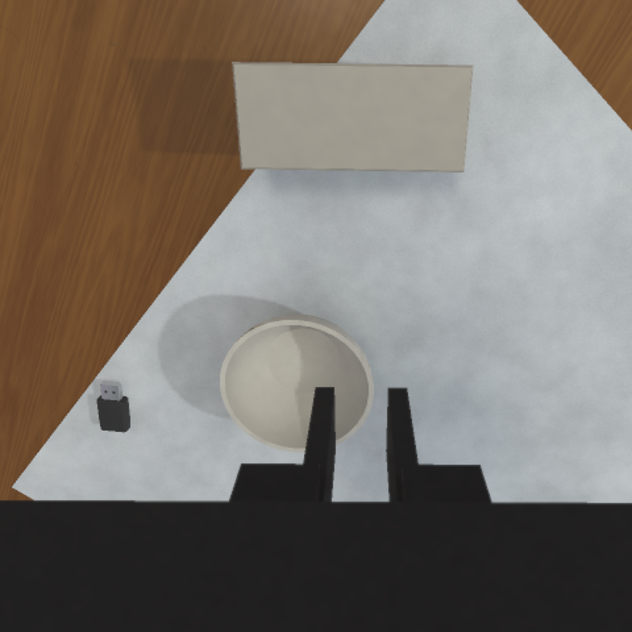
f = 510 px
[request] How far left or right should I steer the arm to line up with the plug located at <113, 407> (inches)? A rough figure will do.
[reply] left by 7 inches
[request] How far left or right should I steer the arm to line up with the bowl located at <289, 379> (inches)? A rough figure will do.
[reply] left by 2 inches
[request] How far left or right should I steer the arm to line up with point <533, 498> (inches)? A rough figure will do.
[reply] right by 5 inches
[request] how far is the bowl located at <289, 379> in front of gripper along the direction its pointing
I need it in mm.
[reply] roughly 175 millimetres
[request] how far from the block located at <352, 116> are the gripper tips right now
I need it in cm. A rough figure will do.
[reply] roughly 15 centimetres
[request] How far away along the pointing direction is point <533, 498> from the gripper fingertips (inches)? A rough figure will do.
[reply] roughly 7 inches
